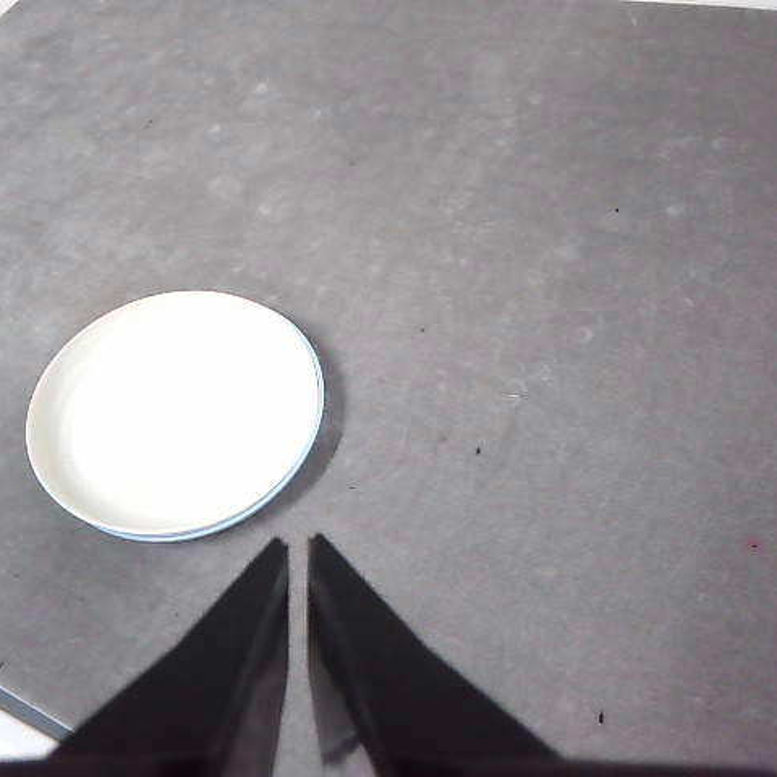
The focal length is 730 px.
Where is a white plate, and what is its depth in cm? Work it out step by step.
Location: (175, 413)
Edge pixels: (28, 416), (321, 416)
Size in the image = 321 - 28 = 293 px
Real size ≈ 21.2 cm
Depth = focal length * real size / size in the image = 730 * 21.2 / 293 = 52.8 cm
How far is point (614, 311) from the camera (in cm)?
51.2
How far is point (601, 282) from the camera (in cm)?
52.8
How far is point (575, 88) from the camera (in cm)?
65.1
